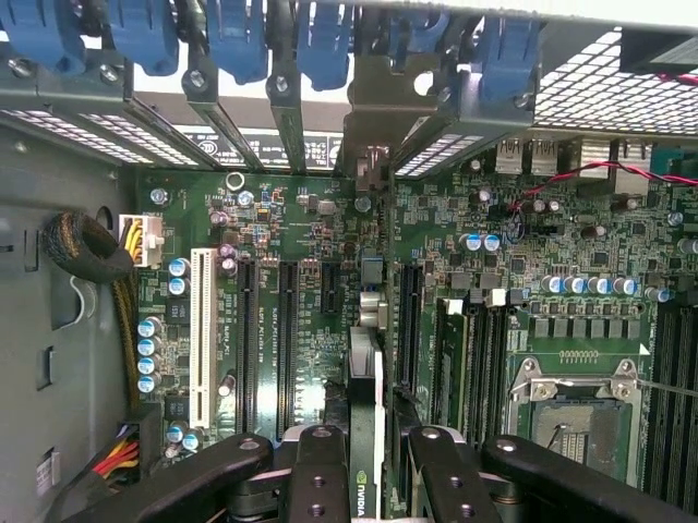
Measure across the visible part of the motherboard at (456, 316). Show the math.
Physical span ≈ 27.5 cm
Endpoints: (140, 299), (658, 327)
Span in pixels = √((658 - 140)² + (327 - 299)²) = 519 px
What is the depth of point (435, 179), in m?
0.220
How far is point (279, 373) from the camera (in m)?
0.218
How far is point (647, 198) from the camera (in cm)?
23.0
